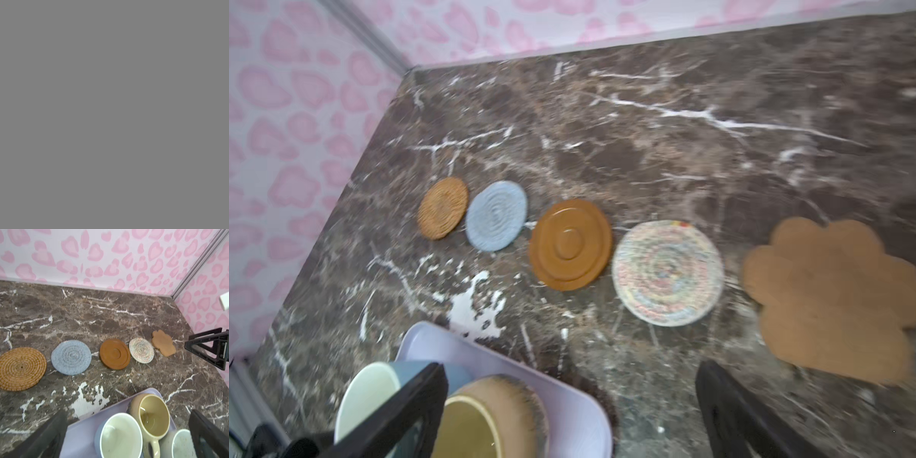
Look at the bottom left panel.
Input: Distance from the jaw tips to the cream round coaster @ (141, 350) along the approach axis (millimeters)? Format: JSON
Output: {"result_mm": 364}
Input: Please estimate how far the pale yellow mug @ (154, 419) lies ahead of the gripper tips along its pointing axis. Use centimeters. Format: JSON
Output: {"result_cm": 15.6}
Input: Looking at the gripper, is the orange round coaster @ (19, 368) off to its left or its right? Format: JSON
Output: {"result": "left"}
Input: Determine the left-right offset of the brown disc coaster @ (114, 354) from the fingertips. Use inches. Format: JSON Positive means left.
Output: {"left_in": 1.5}
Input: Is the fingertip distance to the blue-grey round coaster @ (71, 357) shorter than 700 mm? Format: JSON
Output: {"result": true}
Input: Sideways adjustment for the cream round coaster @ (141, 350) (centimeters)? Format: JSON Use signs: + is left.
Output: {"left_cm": -6.0}
